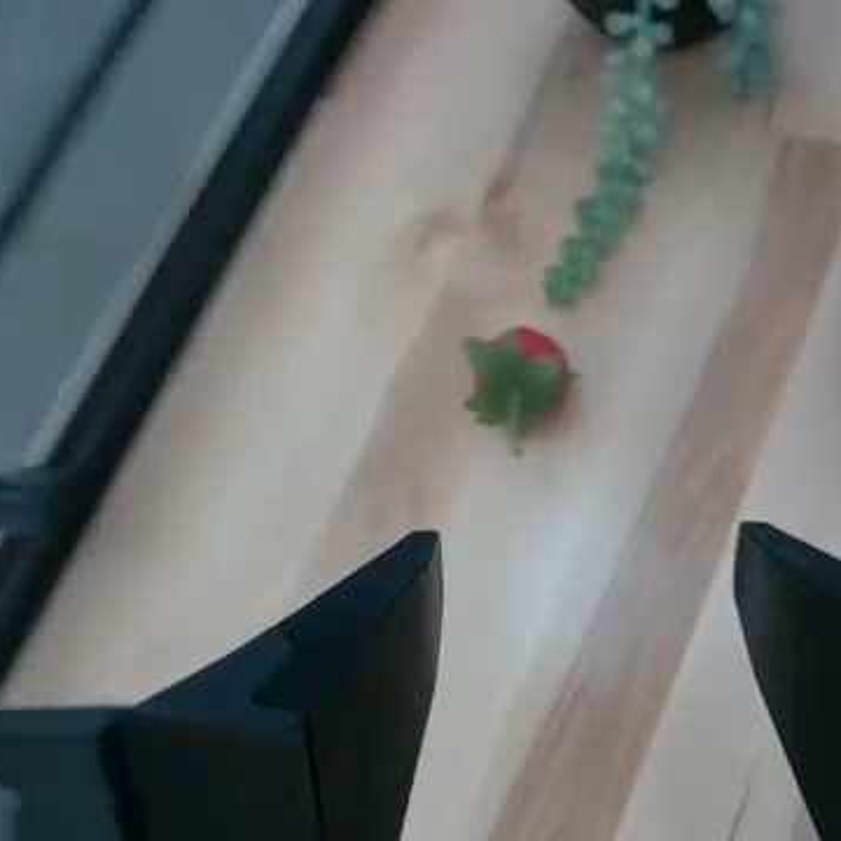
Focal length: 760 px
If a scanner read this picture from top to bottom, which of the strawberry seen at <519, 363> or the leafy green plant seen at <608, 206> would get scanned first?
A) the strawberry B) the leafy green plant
B
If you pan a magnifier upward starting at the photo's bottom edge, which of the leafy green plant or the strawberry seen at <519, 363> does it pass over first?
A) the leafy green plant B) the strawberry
B
